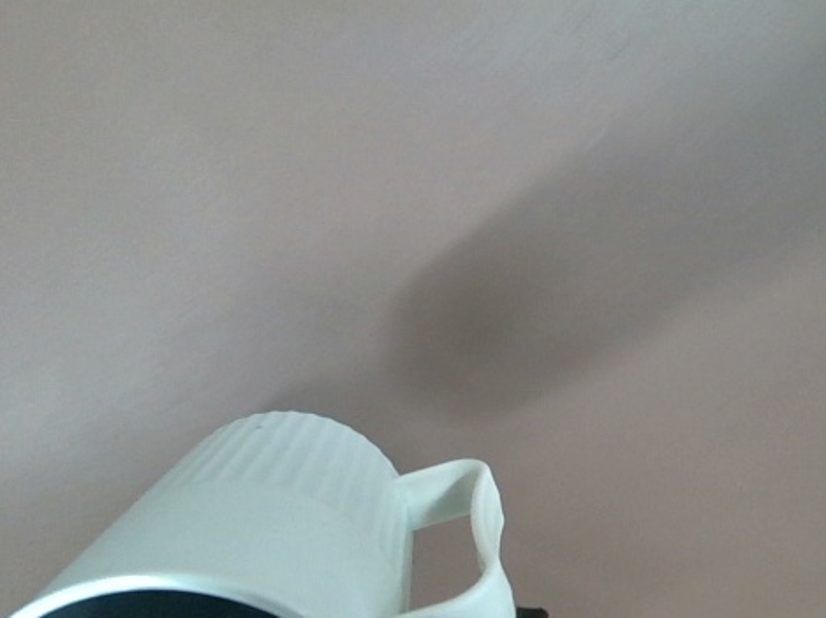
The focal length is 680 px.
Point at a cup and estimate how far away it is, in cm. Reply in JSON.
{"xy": [256, 569], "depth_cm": 12.5}
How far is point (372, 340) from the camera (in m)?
0.312
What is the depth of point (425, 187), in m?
0.289
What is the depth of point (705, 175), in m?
0.289
